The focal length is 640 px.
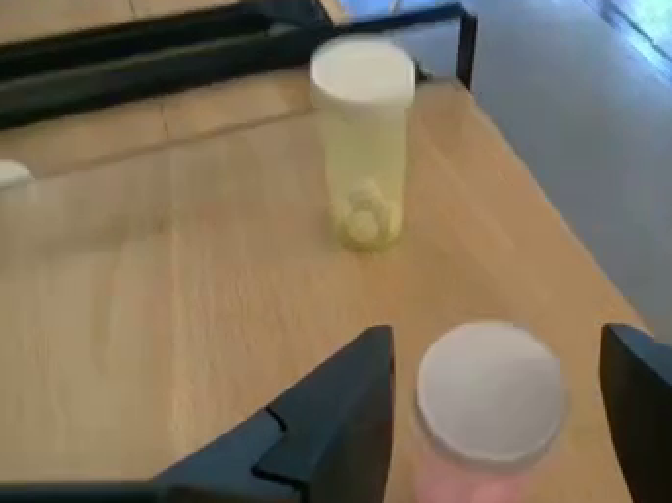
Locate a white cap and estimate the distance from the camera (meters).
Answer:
[484,427], 0.102 meters

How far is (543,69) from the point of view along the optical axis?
186.4 centimetres

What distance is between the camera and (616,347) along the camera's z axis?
0.09 m

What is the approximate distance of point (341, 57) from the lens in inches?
6.56

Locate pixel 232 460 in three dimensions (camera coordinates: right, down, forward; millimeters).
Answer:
(-10, 20, 65)

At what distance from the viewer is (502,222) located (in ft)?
0.69

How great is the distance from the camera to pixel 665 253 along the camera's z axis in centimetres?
141.0

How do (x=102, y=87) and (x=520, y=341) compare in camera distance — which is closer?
(x=520, y=341)

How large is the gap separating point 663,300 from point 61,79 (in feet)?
4.16

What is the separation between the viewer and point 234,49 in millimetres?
497

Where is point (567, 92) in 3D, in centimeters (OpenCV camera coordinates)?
(67.7, -46.7, 178.6)

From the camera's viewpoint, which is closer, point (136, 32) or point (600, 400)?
point (600, 400)

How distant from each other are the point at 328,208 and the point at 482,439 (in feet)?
0.42

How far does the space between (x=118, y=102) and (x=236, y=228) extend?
0.31 meters

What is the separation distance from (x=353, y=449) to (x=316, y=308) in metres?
0.12

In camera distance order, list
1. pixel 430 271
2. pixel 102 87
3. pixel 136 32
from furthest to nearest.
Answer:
pixel 136 32 → pixel 102 87 → pixel 430 271

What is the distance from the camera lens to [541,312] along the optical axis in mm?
187

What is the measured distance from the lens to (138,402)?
18.0 cm
